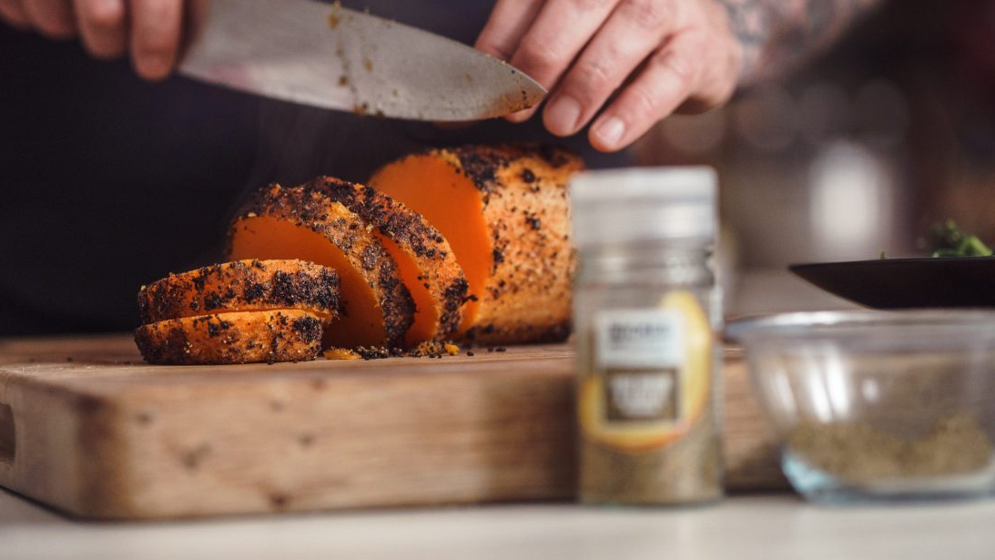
What would the spice jar measure tip to tip, in inches? No need to be exact. Say it as you would aloud.
Answer:
four inches
Roughly how long would you say the jar lid near (644,205) is, in inches? No need to be exact. Say it as you would aloud.
Answer:
two inches
Which would the camera see as farther away: the jar lid near (644,205) or the roasted butternut squash near (498,231)?
Answer:
the roasted butternut squash
Need depth of the spice jar from the camera. [inches] No need to be exact. Say it as you would aloud.
Answer:
twenty-four inches
Depth check: which is nearer the camera, the wooden cutting board or the chef's knife near (328,53)?
Answer:
the wooden cutting board
Tell me how wide the roasted butternut squash near (498,231) is. [inches] No need to be exact. Say it as you would aloud.
Answer:
three inches
Roughly how far is the roasted butternut squash near (498,231) from the wooden cutting board near (271,428) in the actual scene, in inches? No need to be exact. Say it as you would aloud.
Answer:
ten inches
